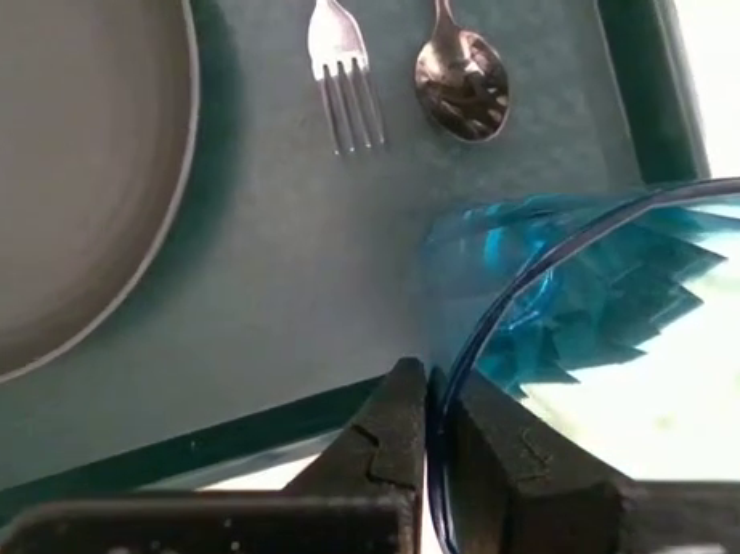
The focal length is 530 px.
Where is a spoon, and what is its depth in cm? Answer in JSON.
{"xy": [459, 69], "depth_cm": 22.8}
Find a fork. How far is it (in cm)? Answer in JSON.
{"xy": [337, 55], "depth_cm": 23.2}
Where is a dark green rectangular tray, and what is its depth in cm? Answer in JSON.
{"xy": [267, 318], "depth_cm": 25.1}
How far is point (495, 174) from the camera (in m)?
0.240
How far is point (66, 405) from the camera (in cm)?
25.7
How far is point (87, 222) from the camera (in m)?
0.245
